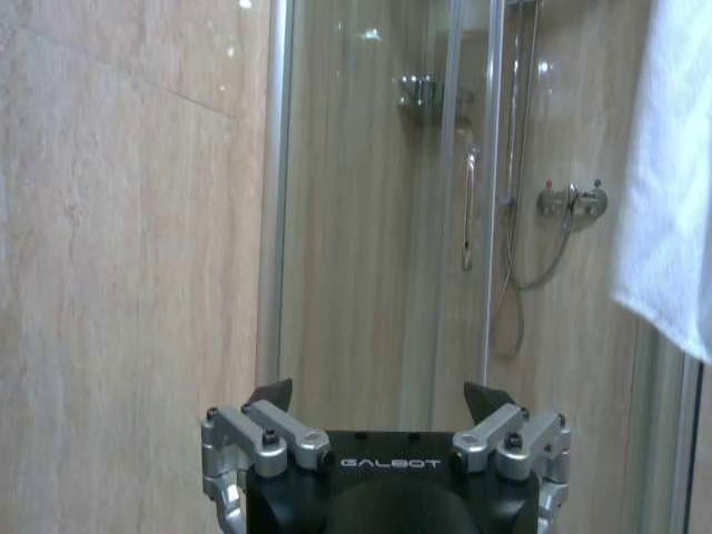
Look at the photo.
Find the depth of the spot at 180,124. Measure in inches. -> 24.0in.
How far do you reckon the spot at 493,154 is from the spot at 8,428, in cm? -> 74.6cm.
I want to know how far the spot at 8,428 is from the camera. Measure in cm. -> 44.4cm.
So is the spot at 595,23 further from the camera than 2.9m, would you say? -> Nope.
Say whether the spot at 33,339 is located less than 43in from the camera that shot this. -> Yep.
